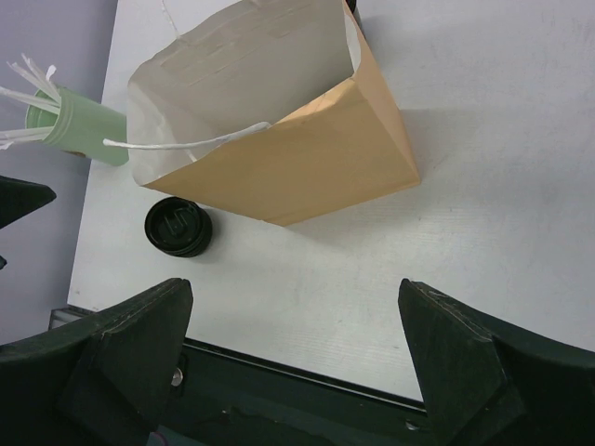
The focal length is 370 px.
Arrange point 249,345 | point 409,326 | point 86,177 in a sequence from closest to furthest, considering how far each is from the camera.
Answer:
point 409,326 → point 249,345 → point 86,177

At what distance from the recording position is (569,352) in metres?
0.07

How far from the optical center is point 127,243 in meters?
0.71

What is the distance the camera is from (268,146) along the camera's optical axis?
0.29 m

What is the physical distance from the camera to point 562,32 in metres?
0.42

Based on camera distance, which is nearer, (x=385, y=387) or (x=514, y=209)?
(x=514, y=209)

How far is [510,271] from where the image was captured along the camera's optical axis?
414 mm

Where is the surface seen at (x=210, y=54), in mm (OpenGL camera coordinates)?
(-81, 160, -347)

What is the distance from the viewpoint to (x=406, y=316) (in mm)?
137

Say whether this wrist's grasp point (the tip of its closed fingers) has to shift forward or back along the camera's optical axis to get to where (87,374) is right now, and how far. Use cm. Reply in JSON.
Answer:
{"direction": "back", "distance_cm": 7.4}

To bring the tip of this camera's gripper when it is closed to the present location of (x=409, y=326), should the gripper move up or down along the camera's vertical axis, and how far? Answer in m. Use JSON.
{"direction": "down", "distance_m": 0.020}

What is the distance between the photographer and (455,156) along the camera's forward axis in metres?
0.46

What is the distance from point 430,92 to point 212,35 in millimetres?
298

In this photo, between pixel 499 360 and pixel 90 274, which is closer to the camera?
pixel 499 360

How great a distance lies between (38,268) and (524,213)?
0.87 meters

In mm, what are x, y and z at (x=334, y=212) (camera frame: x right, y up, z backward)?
(55, 13, -522)

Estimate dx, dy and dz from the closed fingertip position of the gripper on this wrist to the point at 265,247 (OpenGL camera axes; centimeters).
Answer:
(-4.3, -2.1, -41.6)

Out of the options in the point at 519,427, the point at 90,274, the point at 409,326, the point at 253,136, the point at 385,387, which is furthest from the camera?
the point at 90,274

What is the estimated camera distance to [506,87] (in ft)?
1.45

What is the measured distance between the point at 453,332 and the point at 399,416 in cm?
41.7

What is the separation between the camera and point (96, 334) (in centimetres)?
8.4

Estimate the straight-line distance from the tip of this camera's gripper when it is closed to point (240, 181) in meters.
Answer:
0.21

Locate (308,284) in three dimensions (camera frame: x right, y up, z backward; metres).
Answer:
(0.018, -0.090, -0.525)

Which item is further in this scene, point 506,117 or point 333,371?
point 333,371

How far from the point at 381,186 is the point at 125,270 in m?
0.52

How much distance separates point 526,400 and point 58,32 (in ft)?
3.19

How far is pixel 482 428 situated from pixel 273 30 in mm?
339
